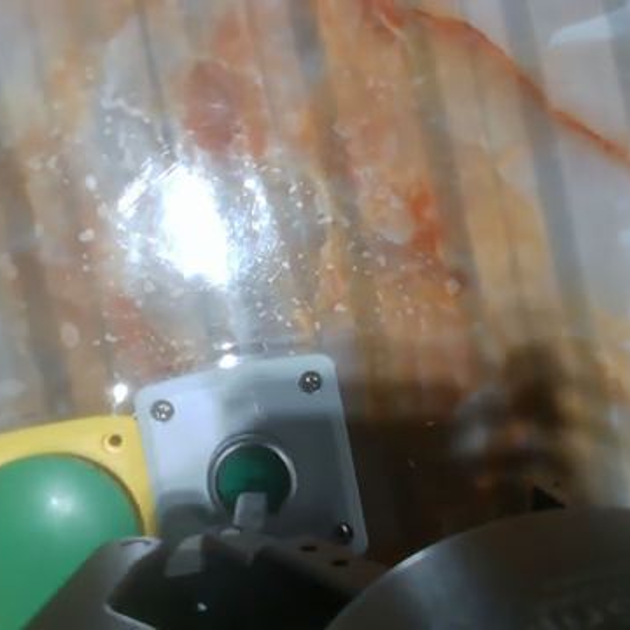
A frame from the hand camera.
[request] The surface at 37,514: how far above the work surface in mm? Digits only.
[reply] 86
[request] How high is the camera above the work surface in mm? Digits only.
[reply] 341
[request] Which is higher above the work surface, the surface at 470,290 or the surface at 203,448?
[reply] surface at 203,448
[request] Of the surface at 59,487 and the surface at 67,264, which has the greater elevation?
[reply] surface at 59,487
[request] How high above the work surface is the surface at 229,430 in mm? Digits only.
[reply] 73
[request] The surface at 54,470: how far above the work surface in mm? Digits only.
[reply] 83
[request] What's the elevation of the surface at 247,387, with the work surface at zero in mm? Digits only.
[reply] 73
